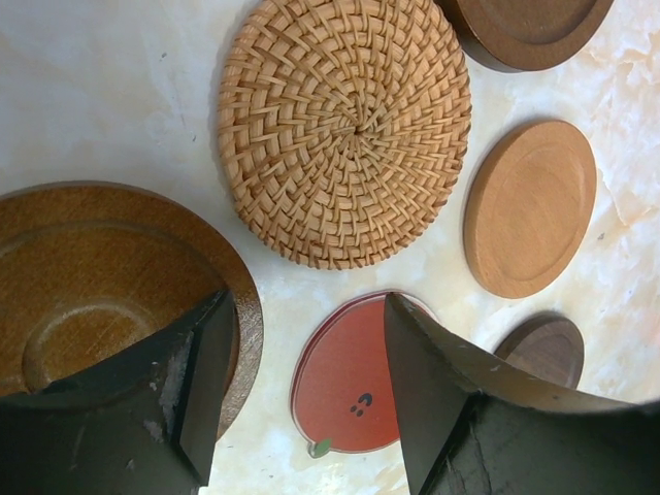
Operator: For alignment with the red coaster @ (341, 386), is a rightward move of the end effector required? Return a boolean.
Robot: True
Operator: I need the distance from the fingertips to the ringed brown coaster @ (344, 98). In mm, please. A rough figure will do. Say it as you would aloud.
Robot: Seventy-three millimetres
